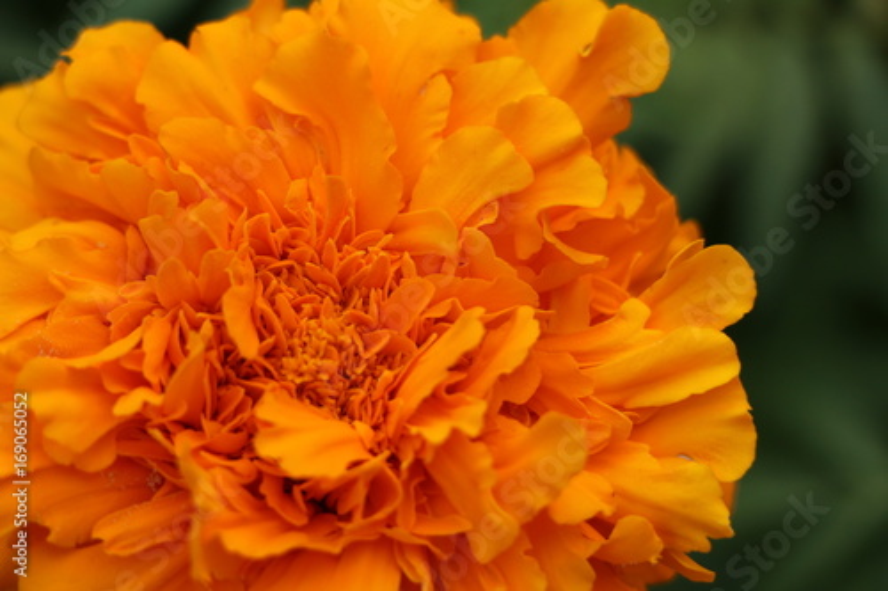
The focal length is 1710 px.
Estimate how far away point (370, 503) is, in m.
0.15
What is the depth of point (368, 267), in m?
0.15
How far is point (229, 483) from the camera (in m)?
0.14
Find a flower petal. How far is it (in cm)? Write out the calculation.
Location: (340, 118)
Edges: (295, 39), (393, 217)
Size in pixels = sqrt((393 - 295)**2 + (217 - 39)**2) = 203 px
Physical size ~ 1.8 cm
Depth = focal length * physical size / size in pixels = 1710 * 1.8 / 203 = 15.2 cm
